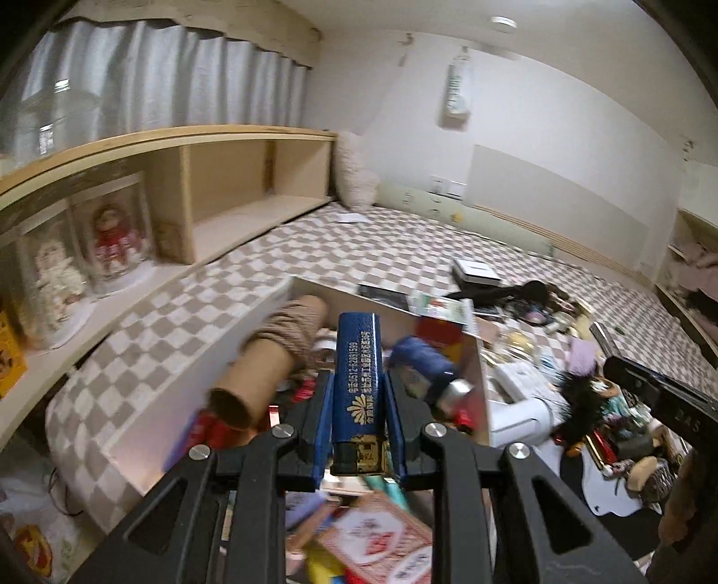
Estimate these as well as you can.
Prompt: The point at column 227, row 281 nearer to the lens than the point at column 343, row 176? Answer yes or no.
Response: yes

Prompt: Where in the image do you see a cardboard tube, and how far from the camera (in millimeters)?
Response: column 269, row 355, 220mm

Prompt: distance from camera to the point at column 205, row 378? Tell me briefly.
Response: 219mm, roughly.

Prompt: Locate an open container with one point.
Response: column 476, row 369

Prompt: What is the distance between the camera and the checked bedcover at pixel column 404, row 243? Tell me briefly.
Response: Roughly 874mm.

